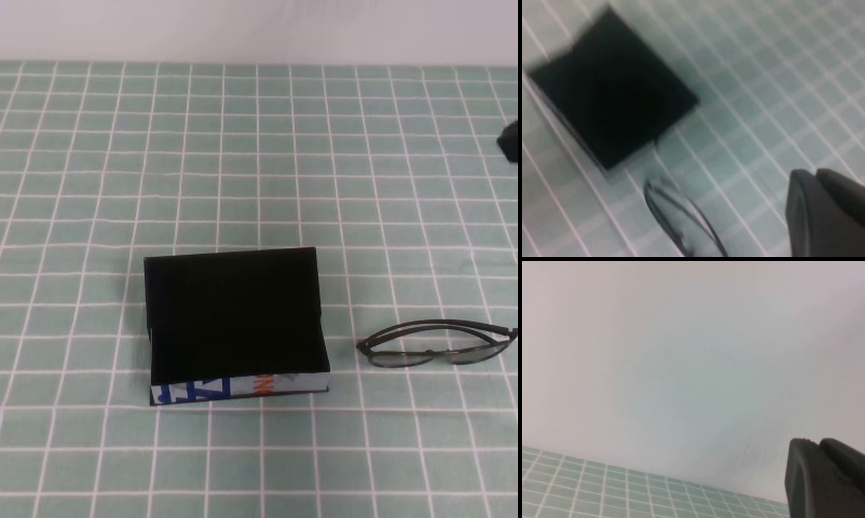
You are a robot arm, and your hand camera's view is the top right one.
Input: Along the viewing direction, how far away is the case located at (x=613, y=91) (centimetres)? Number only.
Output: 37.3
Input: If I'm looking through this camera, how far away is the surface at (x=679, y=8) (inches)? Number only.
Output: 20.6
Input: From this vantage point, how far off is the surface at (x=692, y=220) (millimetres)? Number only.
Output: 376
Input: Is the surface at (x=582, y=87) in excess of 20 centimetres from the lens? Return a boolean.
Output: True
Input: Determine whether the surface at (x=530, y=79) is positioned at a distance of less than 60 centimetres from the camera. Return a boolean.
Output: True
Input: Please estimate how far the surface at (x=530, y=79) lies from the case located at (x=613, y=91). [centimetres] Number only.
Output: 10.0
